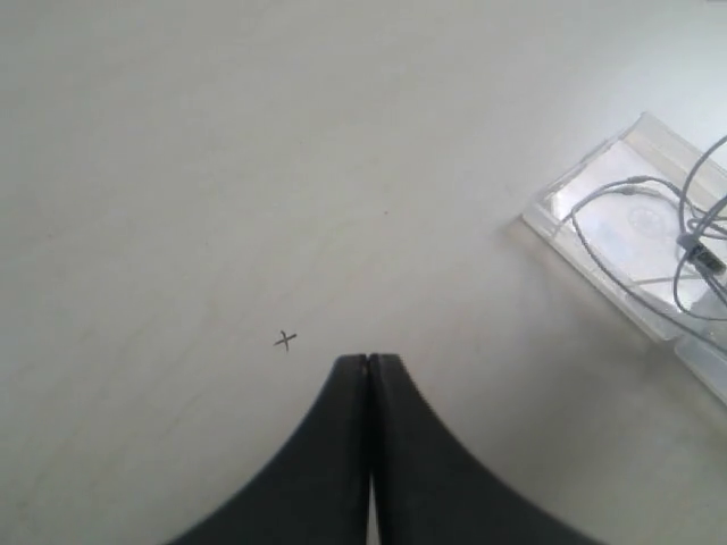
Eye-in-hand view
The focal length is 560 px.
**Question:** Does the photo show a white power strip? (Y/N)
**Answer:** N

**Question:** Guess how far the small pencilled cross is from the lens. [meters] Just the number.
**Answer:** 0.237

